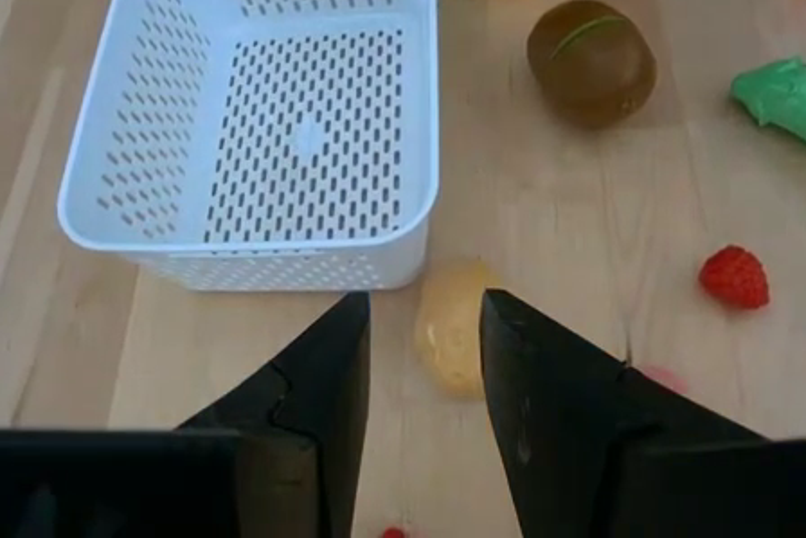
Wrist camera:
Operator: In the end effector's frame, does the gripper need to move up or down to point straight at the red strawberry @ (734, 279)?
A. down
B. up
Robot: A
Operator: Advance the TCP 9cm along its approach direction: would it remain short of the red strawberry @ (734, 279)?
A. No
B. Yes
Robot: B
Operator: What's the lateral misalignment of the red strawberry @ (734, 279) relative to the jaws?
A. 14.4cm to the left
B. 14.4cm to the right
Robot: B
